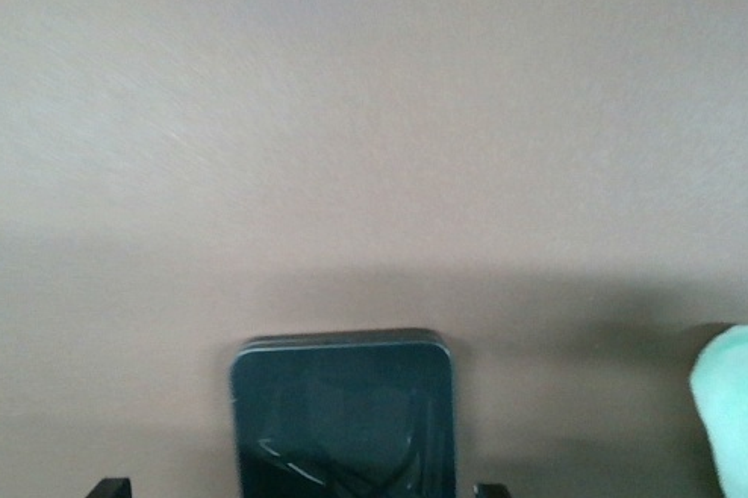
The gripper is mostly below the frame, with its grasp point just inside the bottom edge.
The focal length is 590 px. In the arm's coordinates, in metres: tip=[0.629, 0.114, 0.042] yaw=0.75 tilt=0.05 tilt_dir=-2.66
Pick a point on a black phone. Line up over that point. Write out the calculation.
Black phone: pixel (344, 454)
Where the gripper would land: (319, 451)
Error right in the picture ~ 0.009 m
Error up in the picture ~ -0.001 m
Picture right, in the arm's axes = (cos(yaw), sin(yaw)) = (cos(0.75), sin(0.75)) = (0.732, 0.682)
Picture up, in the arm's axes = (-sin(yaw), cos(yaw)) = (-0.682, 0.732)
Move = error right * picture right + error up * picture up = 0.009 * (0.732, 0.682) + (-0.001) * (-0.682, 0.732) = (0.007, 0.005) m
Target = tip + move = (0.629, 0.114) + (0.007, 0.005) = (0.636, 0.119) m
Distance to move = sqrt(0.007**2 + 0.005**2) = 0.009 m
Lined up already (within 0.02 m)? 0.009 < 0.02, so yes
